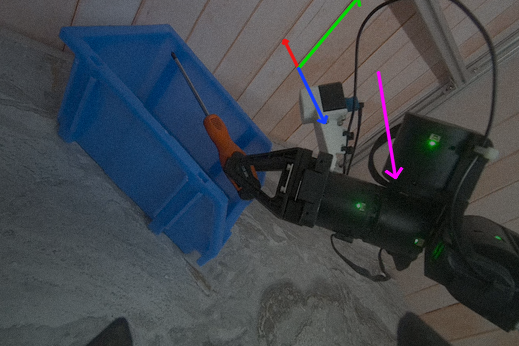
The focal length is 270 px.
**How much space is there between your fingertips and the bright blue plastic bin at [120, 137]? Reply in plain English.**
The distance separating the bright blue plastic bin at [120, 137] from the fingertips is 24.3 cm.

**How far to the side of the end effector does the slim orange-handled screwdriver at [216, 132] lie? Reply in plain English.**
Measured left/right from the fingertips, the slim orange-handled screwdriver at [216, 132] sits 4.8 cm left.

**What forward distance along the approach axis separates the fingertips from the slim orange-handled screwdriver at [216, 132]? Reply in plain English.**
Depth-wise, along the approach, the slim orange-handled screwdriver at [216, 132] lies in front of the fingers by 21.3 cm.

